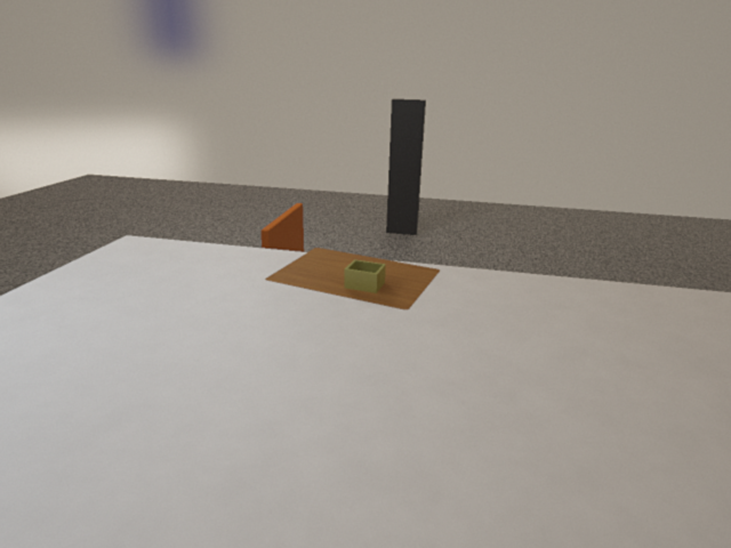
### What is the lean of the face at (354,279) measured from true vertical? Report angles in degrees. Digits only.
0

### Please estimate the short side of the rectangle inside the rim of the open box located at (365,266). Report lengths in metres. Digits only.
0.053

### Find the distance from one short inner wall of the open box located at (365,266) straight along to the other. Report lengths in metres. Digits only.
0.064

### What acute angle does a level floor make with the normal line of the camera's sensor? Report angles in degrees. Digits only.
23

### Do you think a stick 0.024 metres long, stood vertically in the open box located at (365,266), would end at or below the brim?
Yes

